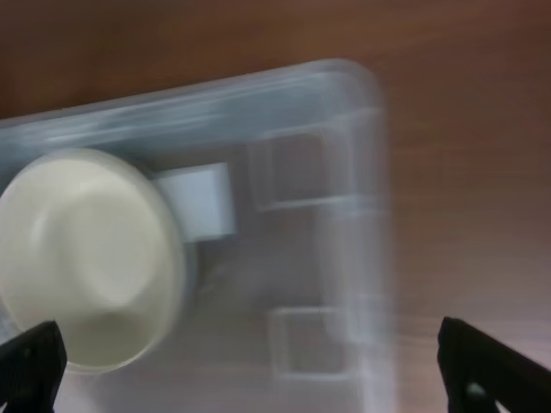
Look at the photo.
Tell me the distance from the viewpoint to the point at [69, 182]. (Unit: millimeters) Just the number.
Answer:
358
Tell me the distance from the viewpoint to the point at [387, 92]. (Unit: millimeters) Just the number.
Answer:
341
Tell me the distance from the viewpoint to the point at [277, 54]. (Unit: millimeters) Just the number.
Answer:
356
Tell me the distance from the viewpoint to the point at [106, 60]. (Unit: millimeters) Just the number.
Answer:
392
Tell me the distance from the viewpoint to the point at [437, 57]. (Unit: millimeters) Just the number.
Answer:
332
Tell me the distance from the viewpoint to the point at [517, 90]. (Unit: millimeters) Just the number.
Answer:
322
